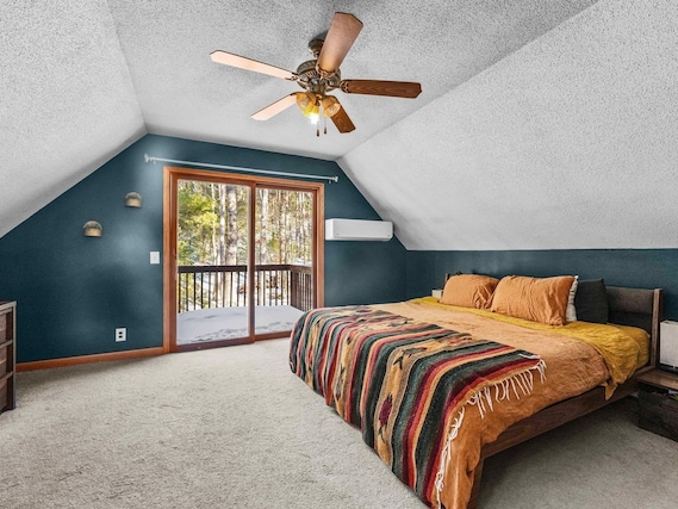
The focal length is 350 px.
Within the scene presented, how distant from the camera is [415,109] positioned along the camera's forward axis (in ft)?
9.95

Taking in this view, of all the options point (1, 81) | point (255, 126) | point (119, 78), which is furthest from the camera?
point (255, 126)

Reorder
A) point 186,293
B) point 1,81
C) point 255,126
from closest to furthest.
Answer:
point 1,81, point 255,126, point 186,293

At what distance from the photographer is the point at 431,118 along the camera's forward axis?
3033 millimetres

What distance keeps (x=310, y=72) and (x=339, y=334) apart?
1764 mm

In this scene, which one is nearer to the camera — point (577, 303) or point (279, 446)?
point (279, 446)

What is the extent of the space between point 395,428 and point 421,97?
2418 mm

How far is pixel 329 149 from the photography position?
4298 millimetres

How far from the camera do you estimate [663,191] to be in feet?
7.85

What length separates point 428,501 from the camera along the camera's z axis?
1.56 metres

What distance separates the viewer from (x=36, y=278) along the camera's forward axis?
3.34 meters

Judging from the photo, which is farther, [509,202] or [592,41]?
[509,202]

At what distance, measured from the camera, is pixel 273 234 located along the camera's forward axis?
6.98 m

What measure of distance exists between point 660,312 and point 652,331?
0.16 m

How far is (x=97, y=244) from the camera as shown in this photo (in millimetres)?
3573

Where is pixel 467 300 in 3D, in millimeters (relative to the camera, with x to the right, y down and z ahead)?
(1343, 485, 3610)

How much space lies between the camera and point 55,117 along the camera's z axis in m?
2.23

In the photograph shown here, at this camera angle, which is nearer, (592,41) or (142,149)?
(592,41)

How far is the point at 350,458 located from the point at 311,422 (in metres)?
0.47

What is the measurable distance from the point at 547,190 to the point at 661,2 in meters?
1.54

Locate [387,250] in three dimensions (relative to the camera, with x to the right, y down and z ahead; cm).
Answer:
(74, -5, 523)

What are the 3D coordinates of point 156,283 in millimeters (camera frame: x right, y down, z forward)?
(-1997, 314, 3816)

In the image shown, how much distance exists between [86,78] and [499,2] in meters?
2.38
